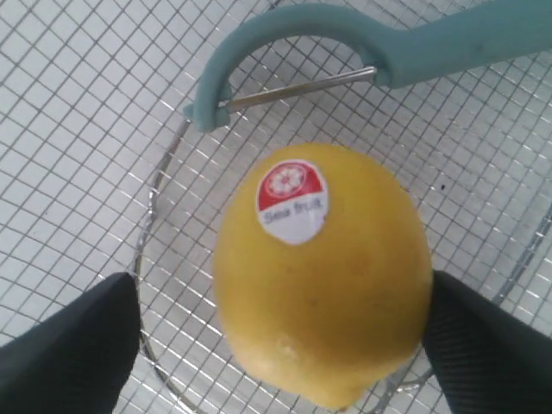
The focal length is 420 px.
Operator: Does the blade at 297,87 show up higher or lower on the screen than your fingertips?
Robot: Higher.
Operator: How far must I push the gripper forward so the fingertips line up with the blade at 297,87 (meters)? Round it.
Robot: Approximately 0.05 m.
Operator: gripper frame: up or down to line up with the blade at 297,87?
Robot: Up.
